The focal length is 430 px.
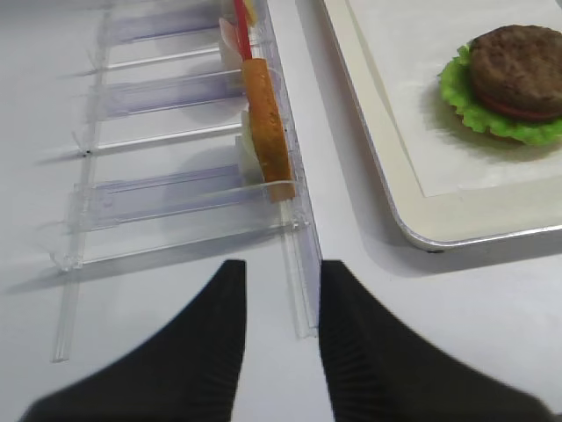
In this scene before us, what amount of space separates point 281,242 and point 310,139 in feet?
0.326

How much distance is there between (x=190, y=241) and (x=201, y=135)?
104 mm

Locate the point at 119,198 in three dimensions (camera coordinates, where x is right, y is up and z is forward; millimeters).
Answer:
(-130, -6, 346)

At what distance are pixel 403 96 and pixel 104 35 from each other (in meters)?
0.324

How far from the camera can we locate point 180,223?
1.078 ft

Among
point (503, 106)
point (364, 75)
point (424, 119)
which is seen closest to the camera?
point (503, 106)

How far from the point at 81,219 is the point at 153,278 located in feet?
0.273

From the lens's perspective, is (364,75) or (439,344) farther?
(364,75)

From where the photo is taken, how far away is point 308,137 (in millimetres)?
366

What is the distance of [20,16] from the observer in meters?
0.504

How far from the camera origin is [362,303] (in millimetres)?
92

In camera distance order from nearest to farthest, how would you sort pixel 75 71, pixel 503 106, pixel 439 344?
pixel 439 344 < pixel 503 106 < pixel 75 71

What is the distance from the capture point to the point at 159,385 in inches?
2.39

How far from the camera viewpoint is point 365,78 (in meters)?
0.398

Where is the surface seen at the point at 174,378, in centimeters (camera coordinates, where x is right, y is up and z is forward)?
(-1.6, -2.7, 6.3)

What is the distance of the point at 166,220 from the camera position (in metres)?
0.331

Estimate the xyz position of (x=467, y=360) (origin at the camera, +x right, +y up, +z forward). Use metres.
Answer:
(0.111, -0.101, 0.259)

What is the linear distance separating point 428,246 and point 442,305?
0.126ft

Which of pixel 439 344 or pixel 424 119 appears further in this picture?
pixel 424 119

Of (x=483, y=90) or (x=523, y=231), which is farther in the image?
(x=483, y=90)

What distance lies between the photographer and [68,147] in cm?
38.2

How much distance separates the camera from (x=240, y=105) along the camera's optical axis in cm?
39.5

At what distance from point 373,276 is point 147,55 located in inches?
12.59
